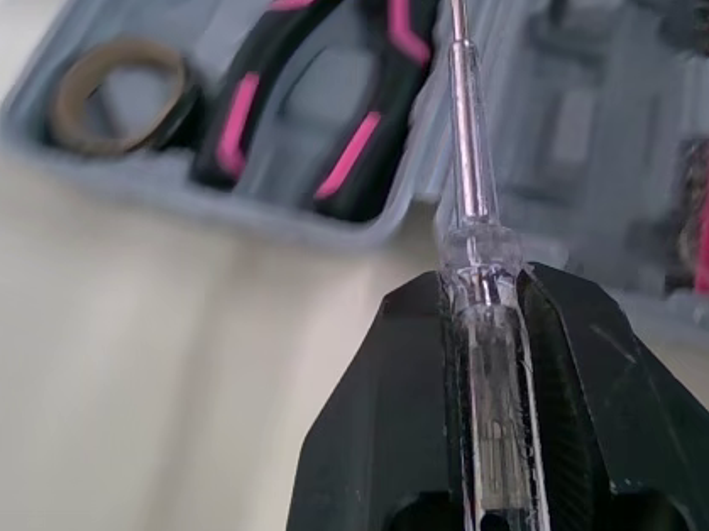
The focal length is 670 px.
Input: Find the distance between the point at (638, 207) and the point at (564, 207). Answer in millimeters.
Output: 21 millimeters or so.
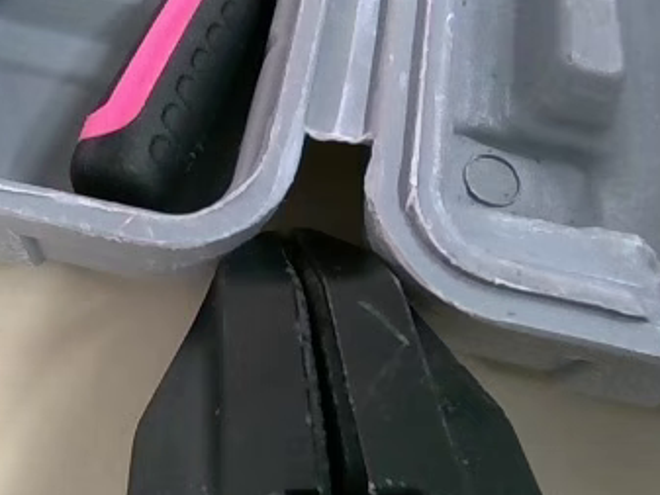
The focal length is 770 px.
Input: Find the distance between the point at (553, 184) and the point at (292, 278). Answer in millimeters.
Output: 44 millimeters or so.
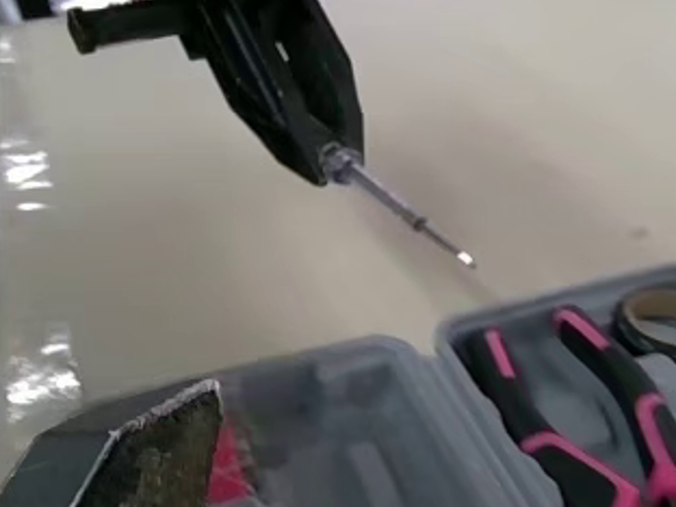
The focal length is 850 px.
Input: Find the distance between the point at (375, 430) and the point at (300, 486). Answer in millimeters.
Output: 35 millimeters or so.
